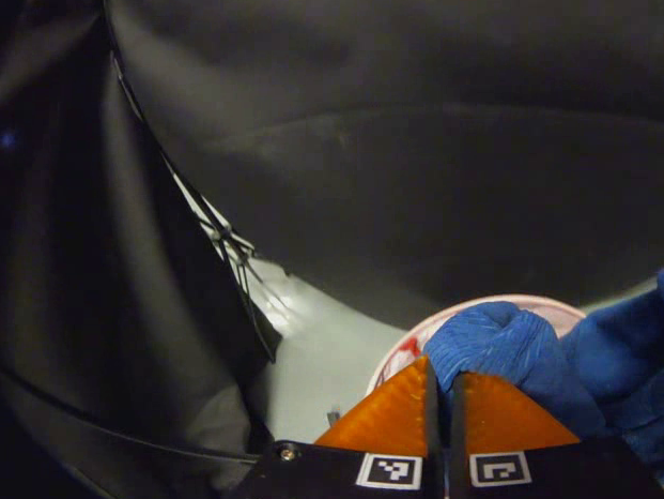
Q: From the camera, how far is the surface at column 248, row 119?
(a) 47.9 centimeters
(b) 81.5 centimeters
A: a
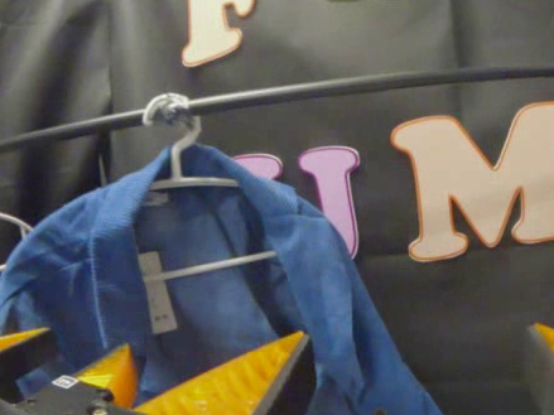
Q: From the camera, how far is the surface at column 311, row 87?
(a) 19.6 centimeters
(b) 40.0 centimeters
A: b
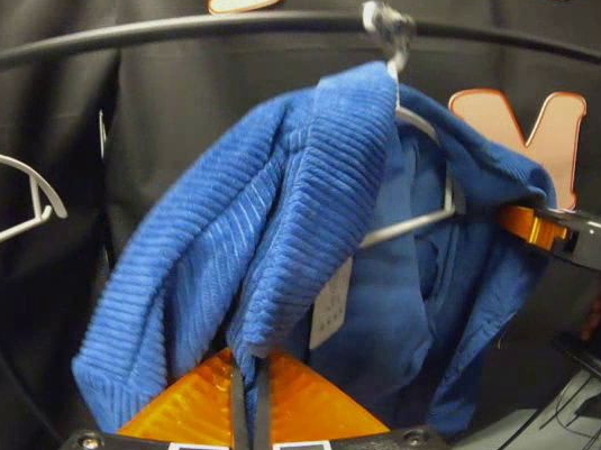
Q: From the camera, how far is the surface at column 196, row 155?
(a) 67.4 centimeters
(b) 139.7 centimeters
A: a
